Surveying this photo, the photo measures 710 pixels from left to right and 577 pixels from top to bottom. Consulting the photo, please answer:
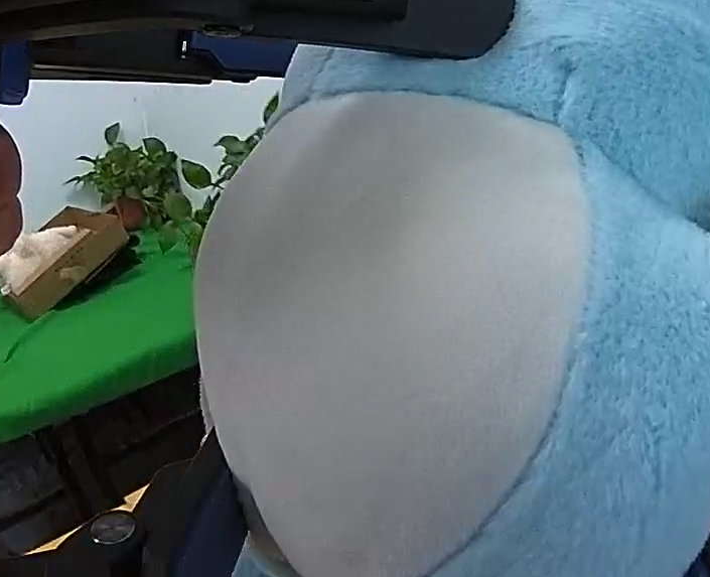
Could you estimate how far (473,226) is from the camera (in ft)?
0.273

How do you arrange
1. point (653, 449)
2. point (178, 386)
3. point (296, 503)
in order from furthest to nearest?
point (178, 386) → point (296, 503) → point (653, 449)

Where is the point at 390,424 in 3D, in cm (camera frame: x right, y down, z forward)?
(0.5, 1.9, 8.3)

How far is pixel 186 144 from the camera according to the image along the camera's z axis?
2008mm

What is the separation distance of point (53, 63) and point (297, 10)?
9.8 centimetres

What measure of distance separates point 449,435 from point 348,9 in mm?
60

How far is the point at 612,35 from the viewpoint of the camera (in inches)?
3.34

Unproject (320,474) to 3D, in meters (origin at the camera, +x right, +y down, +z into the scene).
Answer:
(-0.006, 0.028, 0.090)

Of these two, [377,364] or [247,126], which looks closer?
[377,364]

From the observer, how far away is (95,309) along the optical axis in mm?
1359

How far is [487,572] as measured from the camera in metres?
0.076

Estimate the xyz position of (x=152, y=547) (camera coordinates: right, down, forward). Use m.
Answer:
(-0.032, 0.039, 0.084)

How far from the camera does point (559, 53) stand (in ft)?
0.284

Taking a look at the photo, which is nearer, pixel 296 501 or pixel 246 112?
pixel 296 501

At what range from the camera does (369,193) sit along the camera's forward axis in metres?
0.092

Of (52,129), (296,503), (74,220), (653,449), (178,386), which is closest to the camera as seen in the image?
(653,449)

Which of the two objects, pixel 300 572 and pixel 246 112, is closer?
pixel 300 572

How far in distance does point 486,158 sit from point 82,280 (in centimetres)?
155.1

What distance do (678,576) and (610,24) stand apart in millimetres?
86

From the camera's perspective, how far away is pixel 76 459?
3.929 ft

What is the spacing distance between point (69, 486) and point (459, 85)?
1.334 m

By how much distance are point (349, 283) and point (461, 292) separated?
0.018 meters

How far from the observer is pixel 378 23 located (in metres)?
0.084
